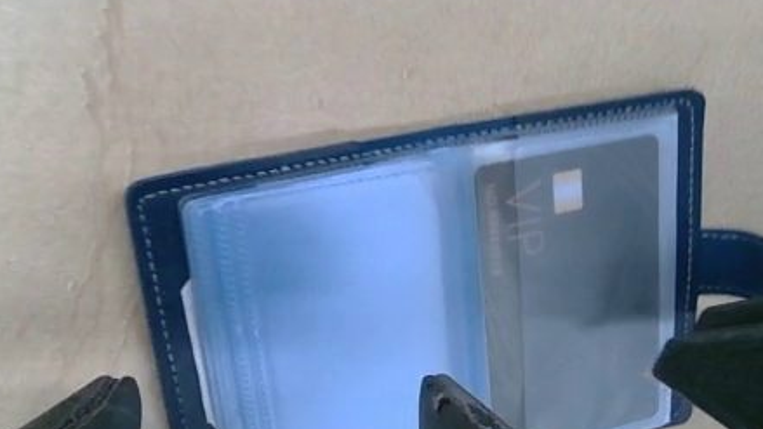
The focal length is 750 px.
**If you had to nudge the black card at column 567, row 202 out of the gripper's reach, which direction, left or right, in the camera frame would you nudge it?**
right

**In the camera's view, would moving the gripper a little to the right bring it sideways nearer to the black card at column 567, row 202?**
yes

